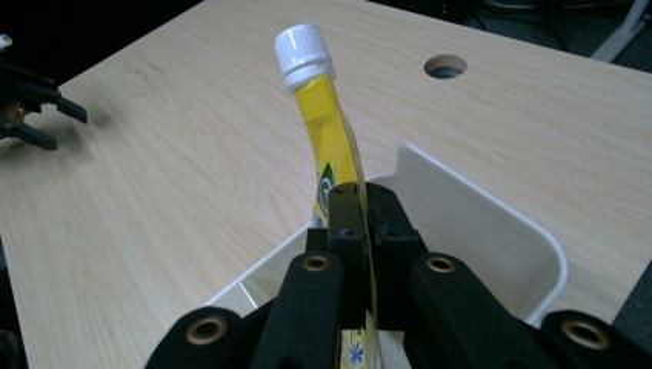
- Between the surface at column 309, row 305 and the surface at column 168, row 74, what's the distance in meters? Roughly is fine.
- 0.58 m.
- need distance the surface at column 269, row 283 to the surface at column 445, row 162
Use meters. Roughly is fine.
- 0.20 m.
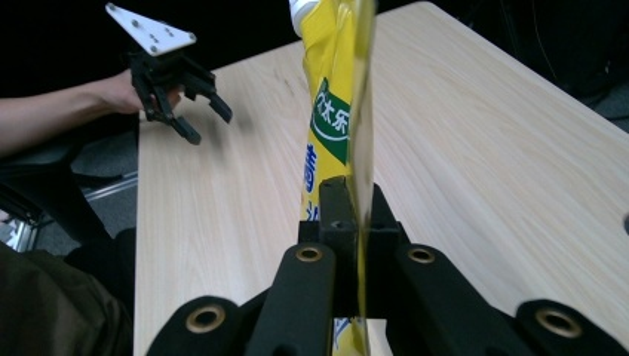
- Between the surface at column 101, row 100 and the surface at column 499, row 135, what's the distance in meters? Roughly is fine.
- 0.56 m.
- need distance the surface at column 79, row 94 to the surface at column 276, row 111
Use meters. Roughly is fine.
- 0.30 m.
